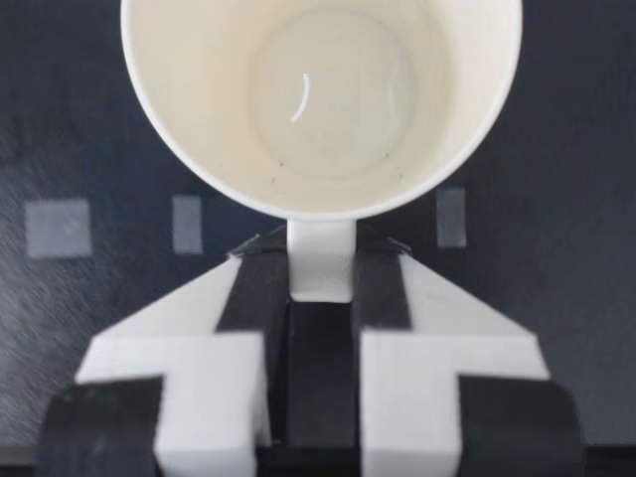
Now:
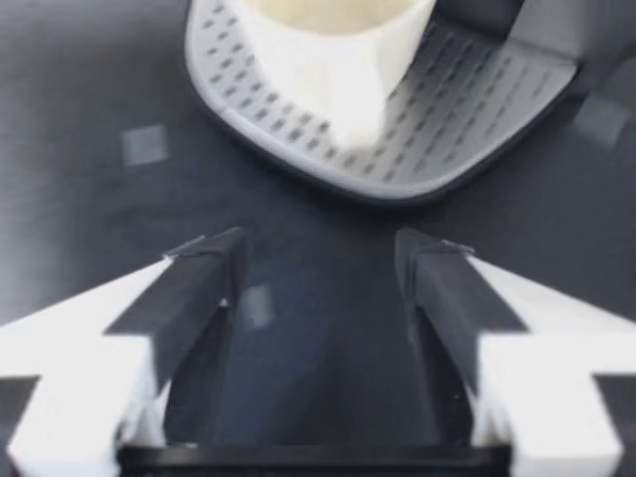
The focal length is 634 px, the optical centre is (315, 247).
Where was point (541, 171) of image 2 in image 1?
out of view
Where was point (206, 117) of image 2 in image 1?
out of view
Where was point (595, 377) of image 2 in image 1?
on the gripper
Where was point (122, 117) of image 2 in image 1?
out of view
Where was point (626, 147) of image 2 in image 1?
out of view
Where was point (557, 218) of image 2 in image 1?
out of view
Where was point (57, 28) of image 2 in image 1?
out of view
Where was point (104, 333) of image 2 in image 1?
on the gripper
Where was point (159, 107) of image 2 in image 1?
out of view
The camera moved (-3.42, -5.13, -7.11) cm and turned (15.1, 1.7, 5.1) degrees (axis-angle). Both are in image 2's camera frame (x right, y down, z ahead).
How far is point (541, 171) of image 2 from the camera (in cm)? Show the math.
In image 1: out of view, so can't triangulate
Depth by eye ≈ 30.6 cm
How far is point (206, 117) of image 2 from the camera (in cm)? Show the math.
In image 1: out of view, so can't triangulate
Depth by eye ≈ 31.8 cm
